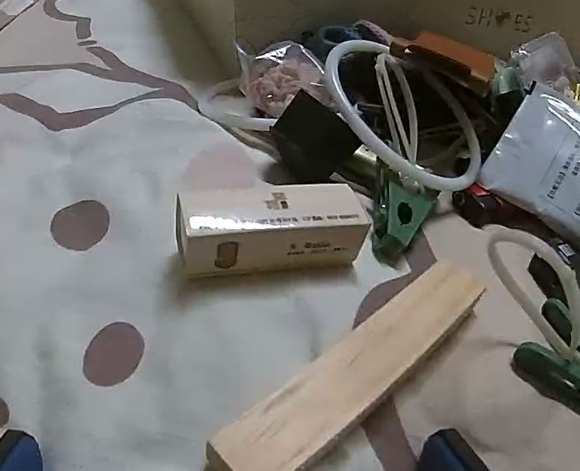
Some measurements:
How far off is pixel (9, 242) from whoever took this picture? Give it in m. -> Around 0.136m.
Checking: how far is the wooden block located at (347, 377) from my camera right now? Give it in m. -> Around 0.104m.
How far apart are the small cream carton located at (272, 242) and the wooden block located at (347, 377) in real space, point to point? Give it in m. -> Around 0.044m.
